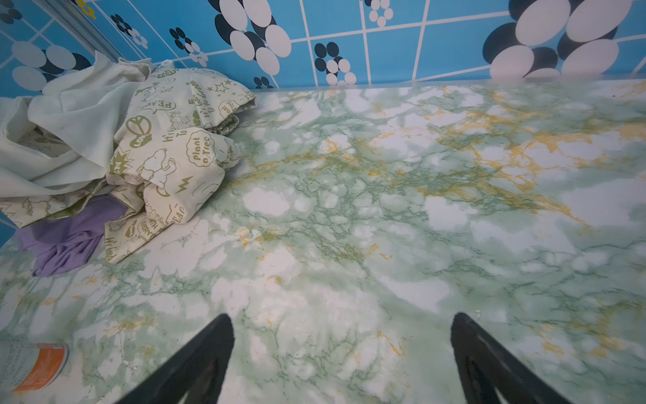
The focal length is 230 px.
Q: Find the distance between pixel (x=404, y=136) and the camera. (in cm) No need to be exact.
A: 33 cm, roughly.
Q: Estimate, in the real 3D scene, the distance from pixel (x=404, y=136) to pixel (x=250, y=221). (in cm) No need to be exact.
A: Roughly 25 cm in a straight line.
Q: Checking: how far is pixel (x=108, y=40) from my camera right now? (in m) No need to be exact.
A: I'd say 0.58 m.
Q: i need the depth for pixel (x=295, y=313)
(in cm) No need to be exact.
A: 24 cm, roughly.
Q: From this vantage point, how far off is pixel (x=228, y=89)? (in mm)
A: Somewhere near 437 mm.
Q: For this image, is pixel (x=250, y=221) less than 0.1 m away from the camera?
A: No
